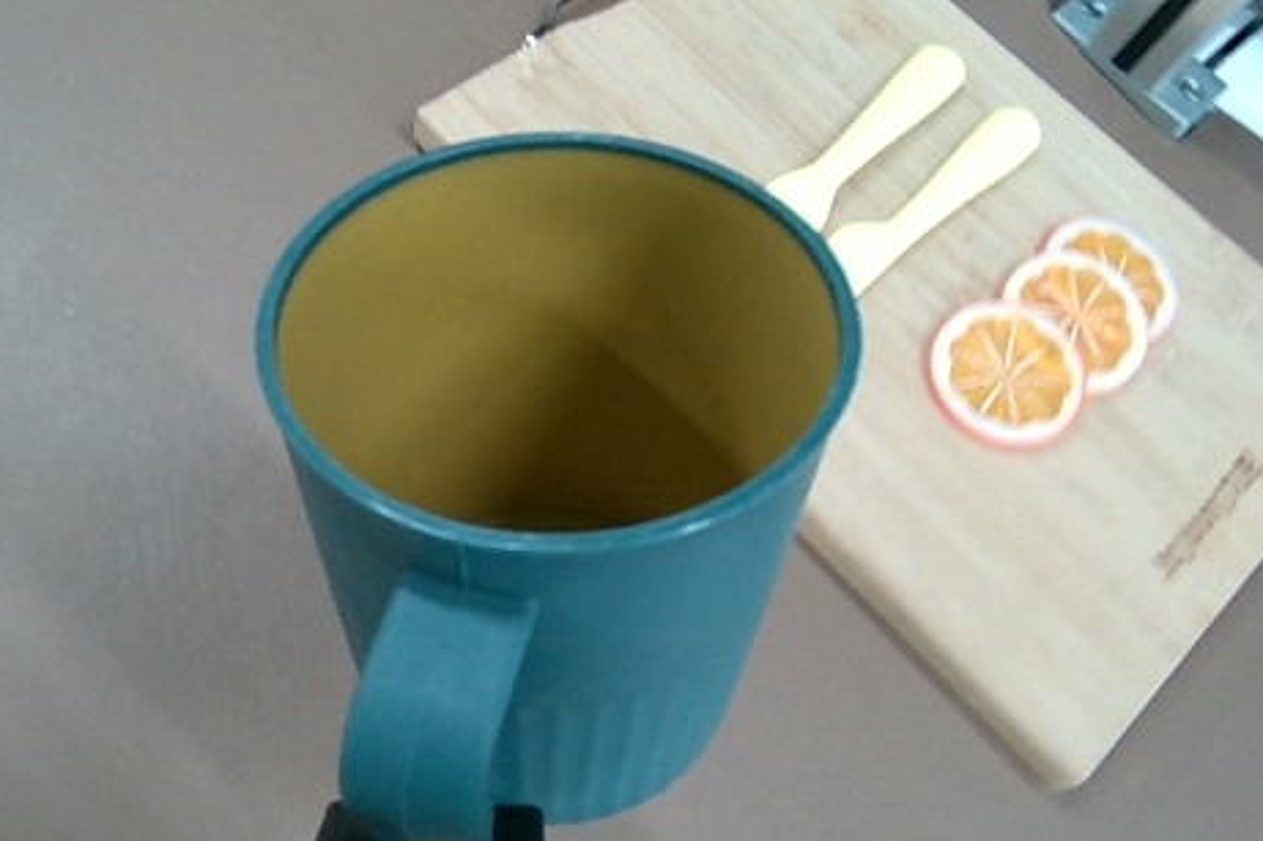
1. is the cup more than 1.1 inches across
Write 1 for yes and 0 for no.
1
2. Determine whether the handle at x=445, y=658 is down or up from the cup in the image.
Down
3. would the handle travel farther from the camera or closer to it on its way to the cup?
Farther
